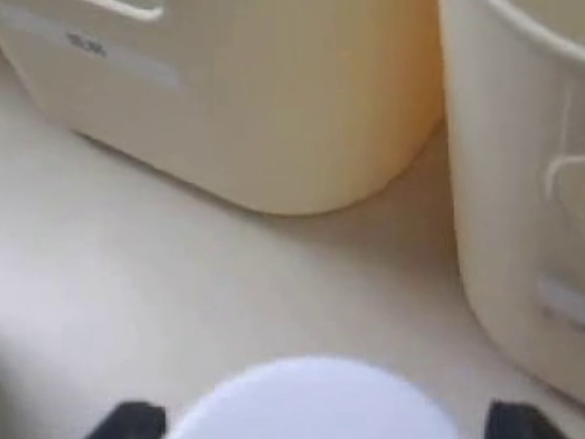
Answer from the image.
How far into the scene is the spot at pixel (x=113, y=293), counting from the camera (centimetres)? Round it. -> About 30 centimetres
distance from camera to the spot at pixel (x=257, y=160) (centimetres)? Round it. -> About 27 centimetres
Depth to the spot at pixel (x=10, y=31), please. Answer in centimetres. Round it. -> About 29 centimetres
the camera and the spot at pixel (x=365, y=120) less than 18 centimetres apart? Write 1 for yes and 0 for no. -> 0
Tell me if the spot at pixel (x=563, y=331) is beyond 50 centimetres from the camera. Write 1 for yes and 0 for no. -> 0
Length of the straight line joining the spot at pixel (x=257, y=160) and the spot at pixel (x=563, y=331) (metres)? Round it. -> About 0.10 metres
